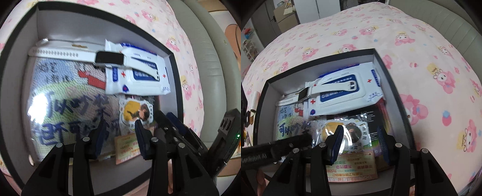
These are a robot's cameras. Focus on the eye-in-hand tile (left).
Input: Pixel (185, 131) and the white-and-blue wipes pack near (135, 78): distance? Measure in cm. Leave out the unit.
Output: 14.4
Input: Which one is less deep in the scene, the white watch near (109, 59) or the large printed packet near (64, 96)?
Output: large printed packet
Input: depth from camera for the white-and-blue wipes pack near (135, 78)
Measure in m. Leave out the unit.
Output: 0.158
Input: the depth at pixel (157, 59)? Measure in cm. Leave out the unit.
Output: 19.9
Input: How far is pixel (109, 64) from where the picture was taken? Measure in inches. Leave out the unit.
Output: 5.4
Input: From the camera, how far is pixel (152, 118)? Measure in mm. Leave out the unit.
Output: 208
